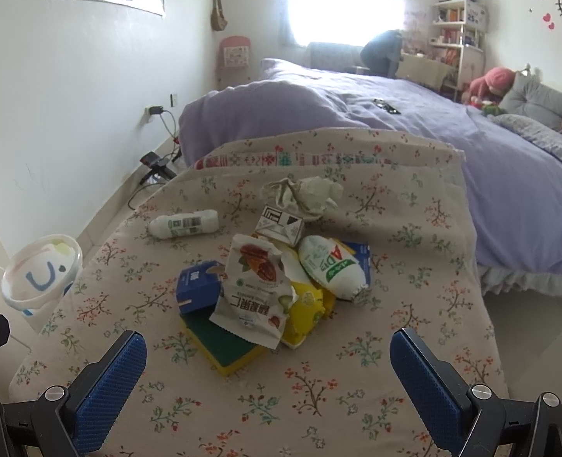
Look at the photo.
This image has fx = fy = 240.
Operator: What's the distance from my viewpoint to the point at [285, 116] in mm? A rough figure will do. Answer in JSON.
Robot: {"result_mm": 386}
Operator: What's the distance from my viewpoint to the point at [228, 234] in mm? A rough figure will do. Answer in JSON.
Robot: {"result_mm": 424}
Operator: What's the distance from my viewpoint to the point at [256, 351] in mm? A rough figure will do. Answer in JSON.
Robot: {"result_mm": 263}
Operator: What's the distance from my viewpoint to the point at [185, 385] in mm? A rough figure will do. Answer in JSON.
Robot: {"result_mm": 240}
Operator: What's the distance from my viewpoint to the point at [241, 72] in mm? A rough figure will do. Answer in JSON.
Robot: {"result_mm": 2778}
